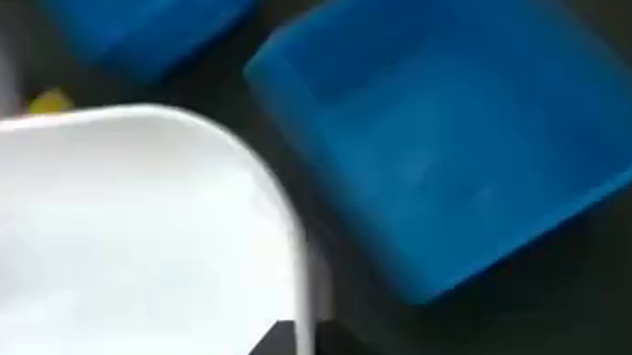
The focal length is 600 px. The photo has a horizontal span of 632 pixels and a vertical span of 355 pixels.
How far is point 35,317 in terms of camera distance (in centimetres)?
15.2

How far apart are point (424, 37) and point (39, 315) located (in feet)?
0.833

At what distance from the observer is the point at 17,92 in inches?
15.48

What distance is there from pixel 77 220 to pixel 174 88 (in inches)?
9.27

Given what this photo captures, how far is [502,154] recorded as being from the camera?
312 mm

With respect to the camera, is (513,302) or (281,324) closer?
(281,324)

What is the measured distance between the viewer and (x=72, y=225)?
149 millimetres

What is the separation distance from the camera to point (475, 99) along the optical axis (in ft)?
1.068

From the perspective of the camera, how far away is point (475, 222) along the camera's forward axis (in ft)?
0.979

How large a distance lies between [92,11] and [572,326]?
0.355 m

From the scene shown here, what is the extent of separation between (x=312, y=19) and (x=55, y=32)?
0.211 m

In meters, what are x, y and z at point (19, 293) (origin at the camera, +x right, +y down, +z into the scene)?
(-0.082, 0.032, 0.153)

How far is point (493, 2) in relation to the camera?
0.960ft

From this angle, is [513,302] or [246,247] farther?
[513,302]

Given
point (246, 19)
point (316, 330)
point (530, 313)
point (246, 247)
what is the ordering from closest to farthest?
point (316, 330)
point (246, 247)
point (530, 313)
point (246, 19)

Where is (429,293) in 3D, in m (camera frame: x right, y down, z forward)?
(0.044, 0.046, 0.234)

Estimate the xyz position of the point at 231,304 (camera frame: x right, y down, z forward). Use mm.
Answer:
(-21, 32, 144)

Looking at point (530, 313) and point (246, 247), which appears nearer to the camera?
point (246, 247)

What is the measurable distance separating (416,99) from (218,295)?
21.8cm

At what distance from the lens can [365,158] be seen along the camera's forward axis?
324 mm

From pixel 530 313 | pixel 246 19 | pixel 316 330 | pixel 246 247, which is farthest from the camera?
pixel 246 19

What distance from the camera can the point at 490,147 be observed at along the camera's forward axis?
31.6 centimetres

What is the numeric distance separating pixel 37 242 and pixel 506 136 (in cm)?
23.8
